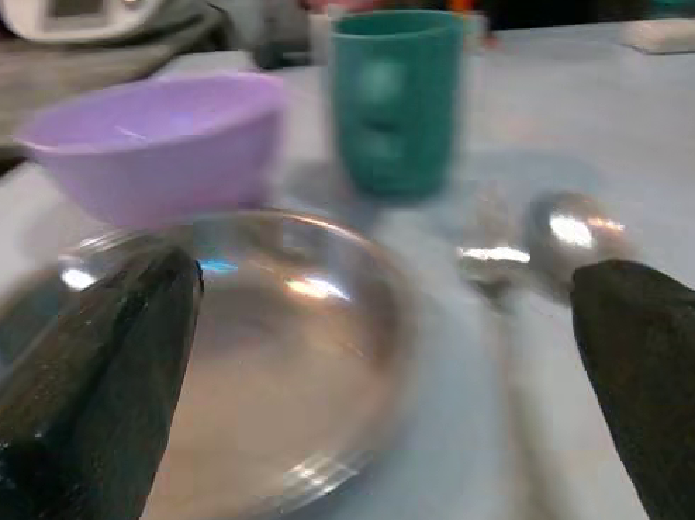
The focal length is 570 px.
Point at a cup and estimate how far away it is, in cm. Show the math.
Location: (394, 99)
Edges: (331, 105), (459, 105)
Apparent size = 459 - 331 = 128 px
Actual size ≈ 6.9 cm
Depth = focal length · actual size / apparent size = 570 · 6.9 / 128 = 30.7 cm
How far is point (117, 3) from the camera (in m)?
0.822
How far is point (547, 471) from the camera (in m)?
0.175
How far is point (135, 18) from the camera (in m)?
0.814
